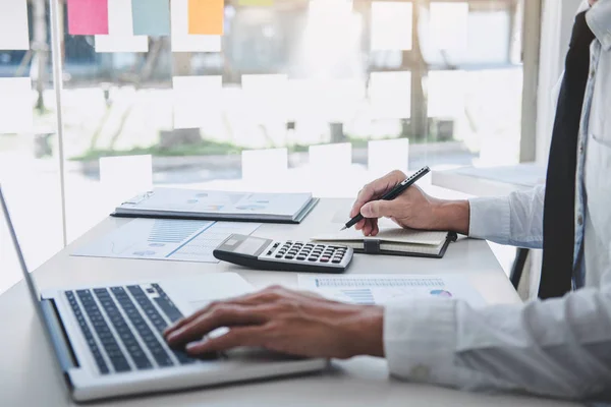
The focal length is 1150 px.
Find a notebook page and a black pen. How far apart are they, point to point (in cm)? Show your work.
Notebook page: at (388, 236), depth ≈ 147.4 cm
Black pen: at (393, 193), depth ≈ 151.5 cm
Difference in the image plane ≈ 5.6 cm
Depth difference = 151.5 − 147.4 = 4.1 cm
Straight-line distance = √(difference in the image plane² + depth difference²) = √(5.6² + 4.1²) = 6.9 cm
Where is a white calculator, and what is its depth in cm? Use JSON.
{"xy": [283, 254], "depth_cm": 136.5}
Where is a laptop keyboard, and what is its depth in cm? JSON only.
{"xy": [124, 329], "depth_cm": 111.4}
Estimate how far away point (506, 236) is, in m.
1.530
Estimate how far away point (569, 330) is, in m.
1.042
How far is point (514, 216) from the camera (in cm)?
153.4
